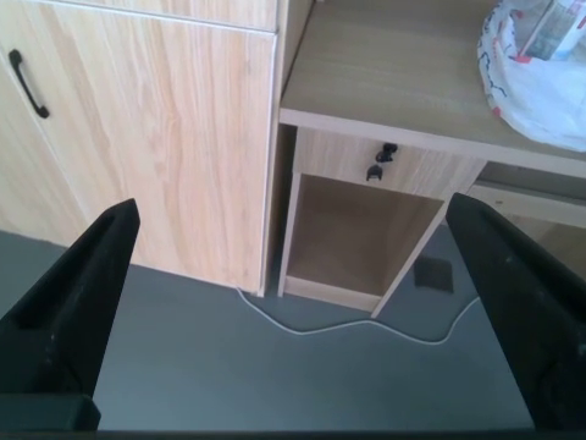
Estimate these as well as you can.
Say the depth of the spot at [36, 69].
Around 588 millimetres.
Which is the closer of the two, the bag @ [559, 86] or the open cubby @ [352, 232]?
The bag.
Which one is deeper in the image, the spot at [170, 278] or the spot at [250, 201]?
The spot at [170, 278].
